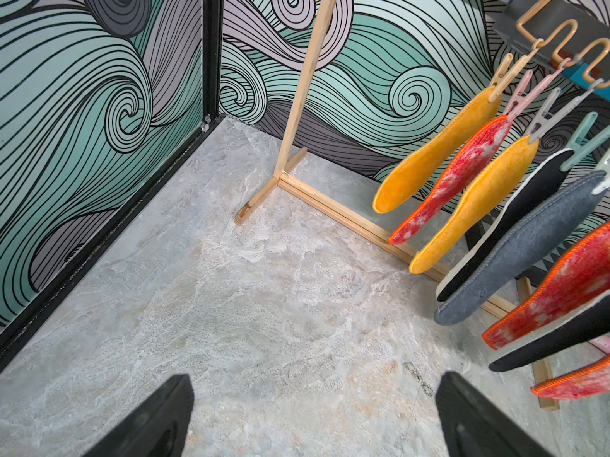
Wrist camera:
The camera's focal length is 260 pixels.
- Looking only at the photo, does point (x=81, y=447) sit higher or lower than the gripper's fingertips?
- Lower.
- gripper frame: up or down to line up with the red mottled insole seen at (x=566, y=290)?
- Down.
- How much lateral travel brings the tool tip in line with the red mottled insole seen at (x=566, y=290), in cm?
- Right 30.2 cm.
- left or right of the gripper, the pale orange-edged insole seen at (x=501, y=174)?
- Right.
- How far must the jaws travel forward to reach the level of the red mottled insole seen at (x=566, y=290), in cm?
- Approximately 18.5 cm.
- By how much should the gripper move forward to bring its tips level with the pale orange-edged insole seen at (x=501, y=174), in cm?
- Approximately 27.7 cm.
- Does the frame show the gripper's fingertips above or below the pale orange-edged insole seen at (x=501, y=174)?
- Below.
